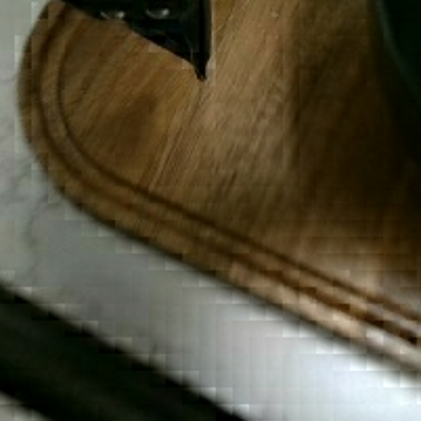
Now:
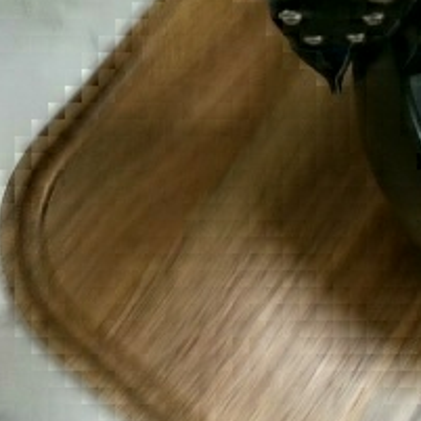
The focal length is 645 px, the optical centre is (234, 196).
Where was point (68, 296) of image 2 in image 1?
[102, 162]
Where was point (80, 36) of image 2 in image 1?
out of view
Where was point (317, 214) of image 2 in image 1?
[322, 44]
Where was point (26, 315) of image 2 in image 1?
[66, 186]
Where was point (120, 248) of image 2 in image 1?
[141, 110]
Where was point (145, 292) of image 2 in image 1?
[175, 144]
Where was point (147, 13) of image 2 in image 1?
out of view
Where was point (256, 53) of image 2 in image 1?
out of view
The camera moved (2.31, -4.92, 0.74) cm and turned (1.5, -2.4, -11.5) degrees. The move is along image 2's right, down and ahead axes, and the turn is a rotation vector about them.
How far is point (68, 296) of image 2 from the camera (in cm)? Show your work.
Same point in image 1: (102, 162)
Lens distortion: small
Corrected for the turn = (102, 162) rotated by (-1.5, 2.4, 11.5) degrees = (138, 156)
Shift in y = 156 - 296 = -140 px
Pixels from centre = 156 - 196 = -40 px
Depth = (focal length * move down - pixels from centre * move ahead) / shift = (645 * (-4.92) - (-40) * 0.74) / (-140) = (-3173.4 - (-29.6)) / (-140) = -3143.8 / (-140) = 22.5 cm
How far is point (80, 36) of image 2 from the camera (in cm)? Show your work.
Same point in image 1: out of view, so can't triangulate
Depth ≈ 27.5 cm
